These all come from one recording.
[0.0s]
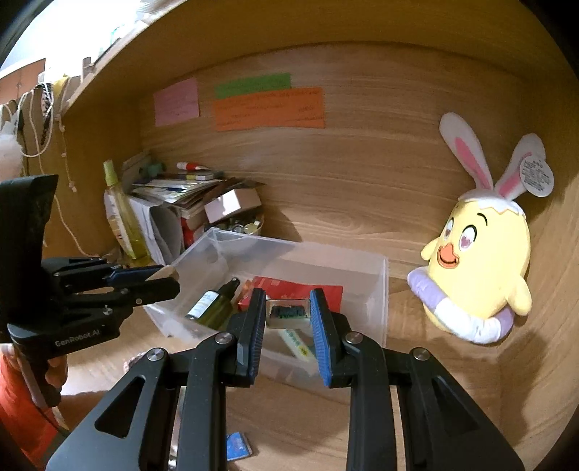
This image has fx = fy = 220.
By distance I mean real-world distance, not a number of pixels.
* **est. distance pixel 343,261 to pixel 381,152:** 6.4 inches
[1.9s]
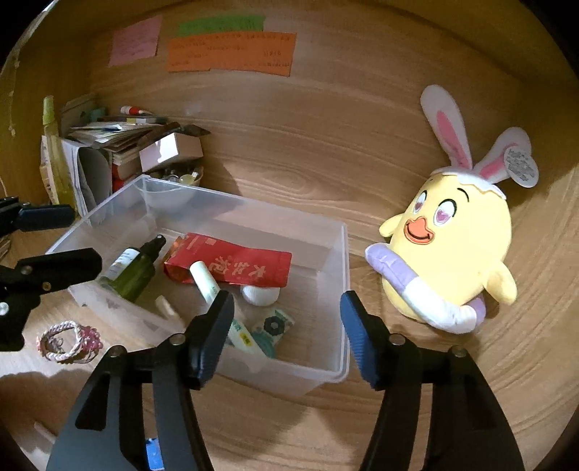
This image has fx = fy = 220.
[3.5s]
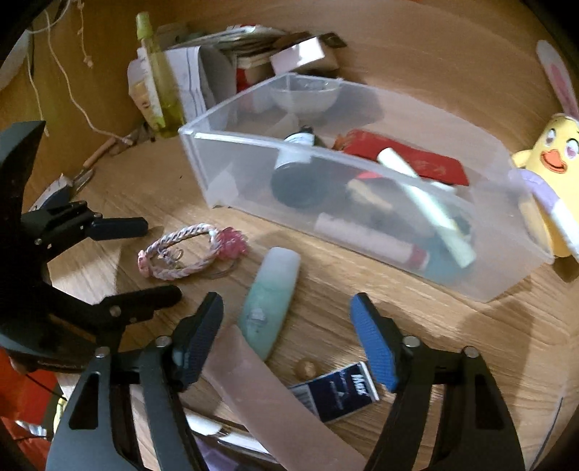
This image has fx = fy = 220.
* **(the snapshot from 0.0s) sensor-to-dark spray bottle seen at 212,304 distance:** 9.7 inches
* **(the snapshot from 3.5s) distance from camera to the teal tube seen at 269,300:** 4.9 inches
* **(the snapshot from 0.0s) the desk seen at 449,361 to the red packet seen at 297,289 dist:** 8.9 inches
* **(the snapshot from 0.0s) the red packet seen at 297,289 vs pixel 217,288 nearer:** The red packet seen at 297,289
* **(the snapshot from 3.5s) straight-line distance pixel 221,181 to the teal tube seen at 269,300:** 3.7 inches
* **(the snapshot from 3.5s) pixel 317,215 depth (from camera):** 5.6 inches
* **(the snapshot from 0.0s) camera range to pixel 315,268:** 11.8 inches
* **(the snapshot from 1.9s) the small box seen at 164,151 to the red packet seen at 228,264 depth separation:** 1.3 inches
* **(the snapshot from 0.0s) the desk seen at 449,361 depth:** 7.4 inches
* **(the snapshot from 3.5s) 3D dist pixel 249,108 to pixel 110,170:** 10.2 inches
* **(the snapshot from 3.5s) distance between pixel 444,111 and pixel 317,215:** 7.0 inches
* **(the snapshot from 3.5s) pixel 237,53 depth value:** 8.2 inches
